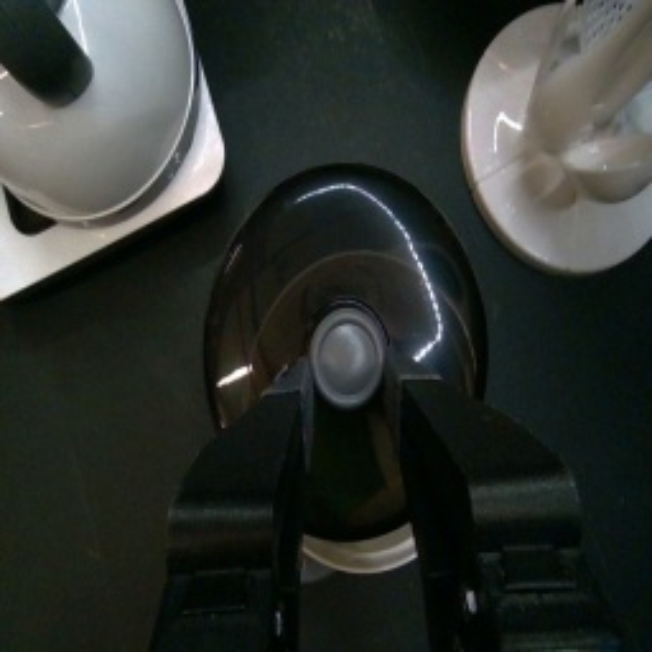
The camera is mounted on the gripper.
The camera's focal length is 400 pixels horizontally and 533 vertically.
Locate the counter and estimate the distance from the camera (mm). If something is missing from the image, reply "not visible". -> (x=105, y=436), 235 millimetres
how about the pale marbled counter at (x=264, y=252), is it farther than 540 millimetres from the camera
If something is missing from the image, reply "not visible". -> not visible
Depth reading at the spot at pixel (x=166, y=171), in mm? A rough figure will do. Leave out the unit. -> 216
